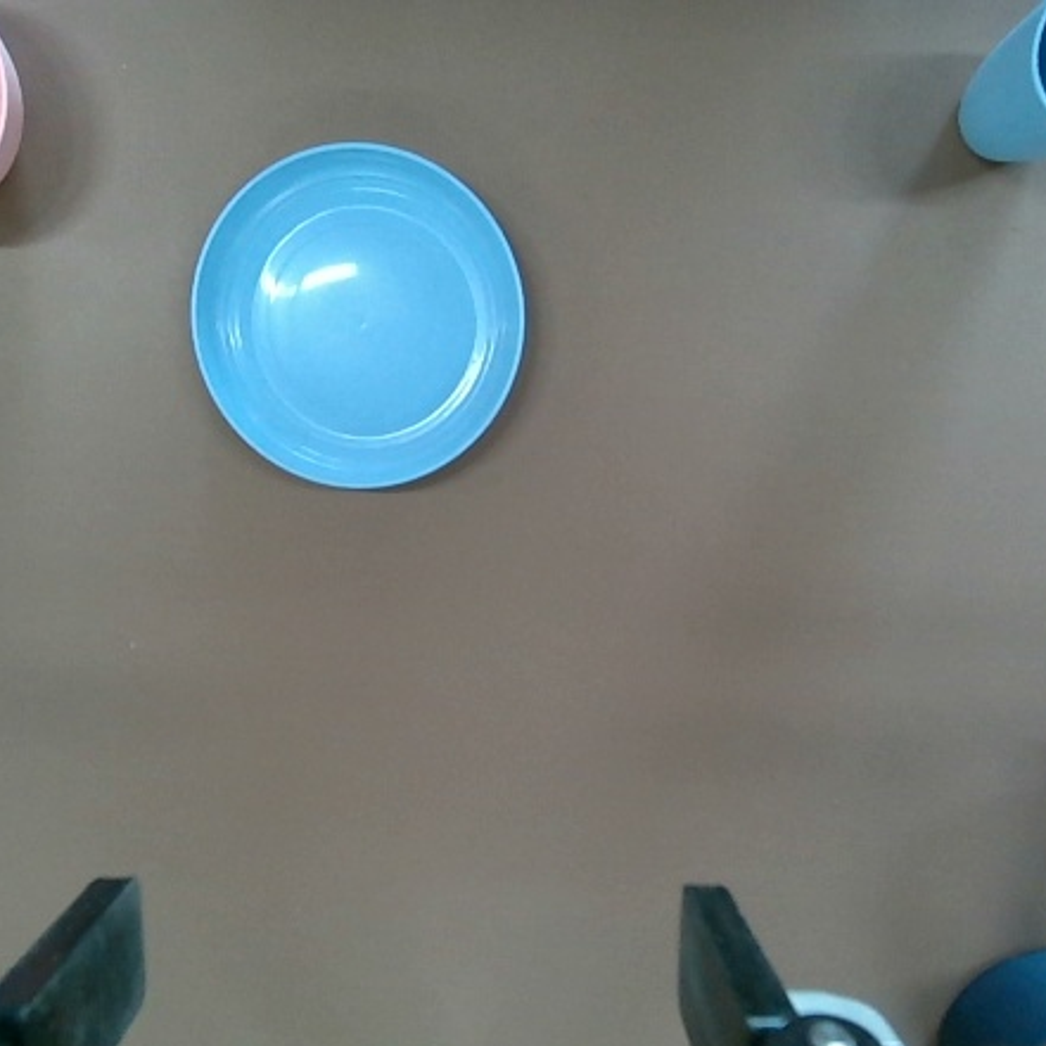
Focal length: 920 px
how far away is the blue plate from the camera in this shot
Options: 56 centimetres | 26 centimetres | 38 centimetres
56 centimetres
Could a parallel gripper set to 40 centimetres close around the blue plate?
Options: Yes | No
Yes
